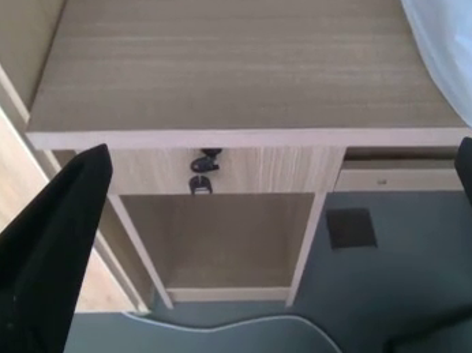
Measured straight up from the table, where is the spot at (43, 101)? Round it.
0 cm
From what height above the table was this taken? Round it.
33 cm
